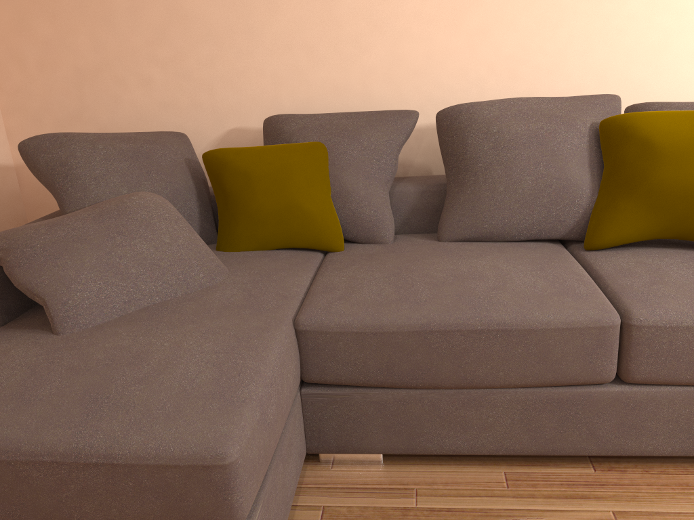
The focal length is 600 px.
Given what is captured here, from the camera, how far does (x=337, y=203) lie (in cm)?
262

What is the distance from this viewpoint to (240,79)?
3.09 metres

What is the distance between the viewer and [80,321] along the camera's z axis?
183 cm

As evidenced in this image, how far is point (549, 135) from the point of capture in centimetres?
240

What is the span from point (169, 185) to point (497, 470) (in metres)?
1.73

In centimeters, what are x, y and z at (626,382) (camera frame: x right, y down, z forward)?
(86, 38, 185)

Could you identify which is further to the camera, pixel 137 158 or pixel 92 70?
pixel 92 70

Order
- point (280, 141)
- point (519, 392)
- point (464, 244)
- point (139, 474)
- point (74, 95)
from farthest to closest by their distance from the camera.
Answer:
point (74, 95)
point (280, 141)
point (464, 244)
point (519, 392)
point (139, 474)

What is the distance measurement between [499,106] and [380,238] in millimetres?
746

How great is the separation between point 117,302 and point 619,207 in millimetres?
1808

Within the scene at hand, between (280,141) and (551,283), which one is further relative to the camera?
(280,141)

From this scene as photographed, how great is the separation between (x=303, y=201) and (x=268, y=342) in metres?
0.92

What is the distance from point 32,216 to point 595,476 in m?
3.18

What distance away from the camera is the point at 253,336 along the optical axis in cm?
176

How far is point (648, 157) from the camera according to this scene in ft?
7.17

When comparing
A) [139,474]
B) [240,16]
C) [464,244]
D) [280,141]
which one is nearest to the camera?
[139,474]

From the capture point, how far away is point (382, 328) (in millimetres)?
1853

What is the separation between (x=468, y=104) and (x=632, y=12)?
0.97 metres

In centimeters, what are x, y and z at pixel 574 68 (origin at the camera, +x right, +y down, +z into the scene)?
(110, -93, 290)

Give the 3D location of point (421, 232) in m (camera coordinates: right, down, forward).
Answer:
(0.34, -0.13, 2.77)

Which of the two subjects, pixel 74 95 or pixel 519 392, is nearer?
pixel 519 392

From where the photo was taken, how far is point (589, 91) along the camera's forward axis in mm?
2929

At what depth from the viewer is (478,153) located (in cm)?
248
